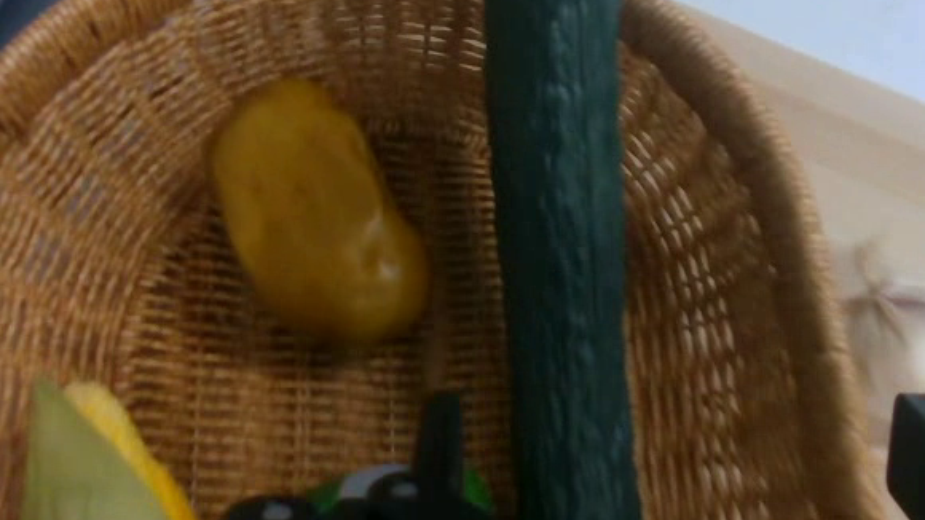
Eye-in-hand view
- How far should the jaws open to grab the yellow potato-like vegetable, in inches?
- 2.0 inches
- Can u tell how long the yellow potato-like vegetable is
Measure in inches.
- 3.4 inches
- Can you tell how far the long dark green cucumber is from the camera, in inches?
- 10.1 inches
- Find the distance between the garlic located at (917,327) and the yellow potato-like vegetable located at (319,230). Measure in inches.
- 7.4 inches
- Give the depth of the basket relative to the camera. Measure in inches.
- 11.4 inches
